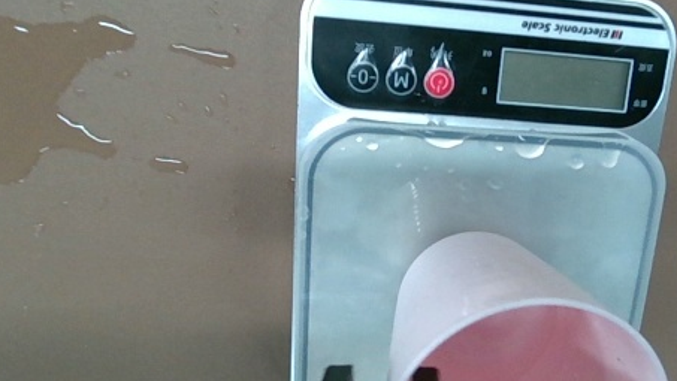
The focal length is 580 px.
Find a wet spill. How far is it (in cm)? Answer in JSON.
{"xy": [5, 69], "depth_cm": 22.3}
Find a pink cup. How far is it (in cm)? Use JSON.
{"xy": [543, 368], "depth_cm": 23.2}
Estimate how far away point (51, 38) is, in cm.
22.2
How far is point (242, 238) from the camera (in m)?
0.252
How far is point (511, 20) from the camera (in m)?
0.221
